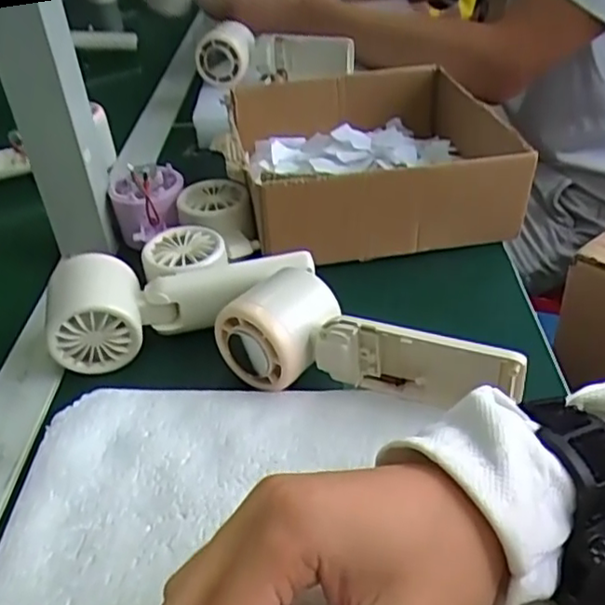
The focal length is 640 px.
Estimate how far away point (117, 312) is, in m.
0.39
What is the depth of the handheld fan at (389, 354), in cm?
34.1
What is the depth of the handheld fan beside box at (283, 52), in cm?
67.7
